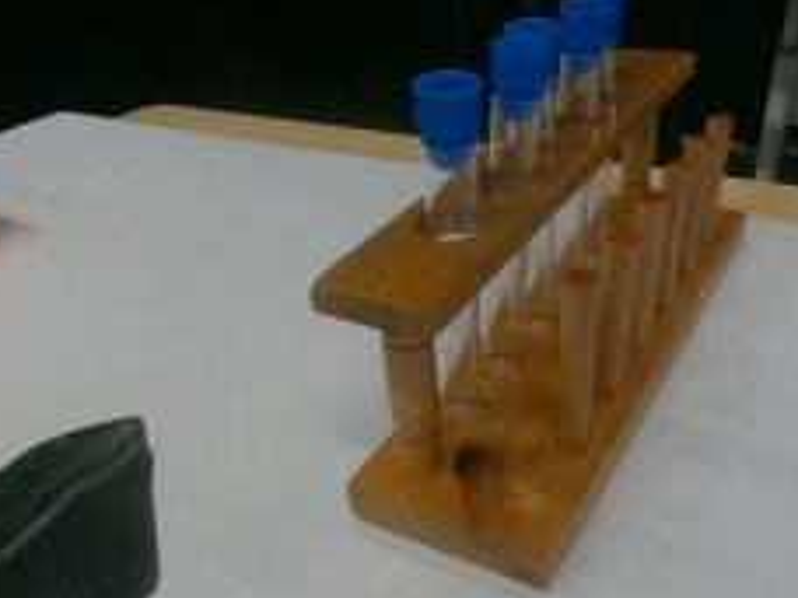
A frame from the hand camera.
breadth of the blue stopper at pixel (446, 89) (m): 0.015
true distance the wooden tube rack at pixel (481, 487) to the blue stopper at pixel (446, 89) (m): 0.111
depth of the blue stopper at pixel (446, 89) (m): 0.191
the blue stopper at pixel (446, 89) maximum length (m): 0.023
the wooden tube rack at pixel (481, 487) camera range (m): 0.228
